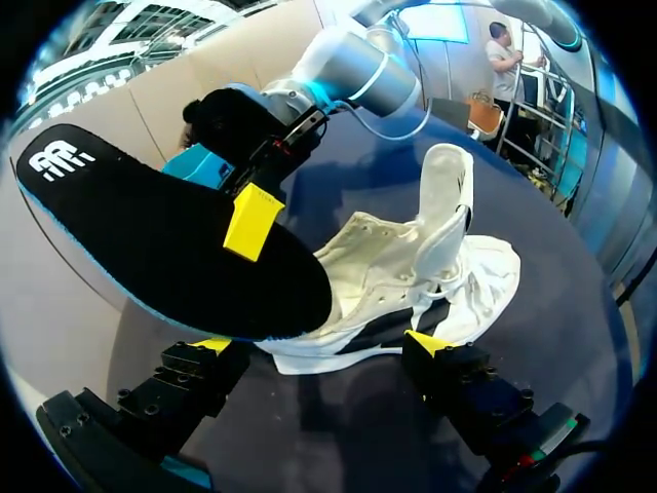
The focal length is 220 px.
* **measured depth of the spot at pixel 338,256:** 17.8 cm
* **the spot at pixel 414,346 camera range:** 9.3 cm
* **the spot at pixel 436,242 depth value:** 8.4 cm
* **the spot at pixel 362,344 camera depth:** 14.8 cm
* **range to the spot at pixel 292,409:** 17.5 cm
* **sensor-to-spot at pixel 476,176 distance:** 33.8 cm
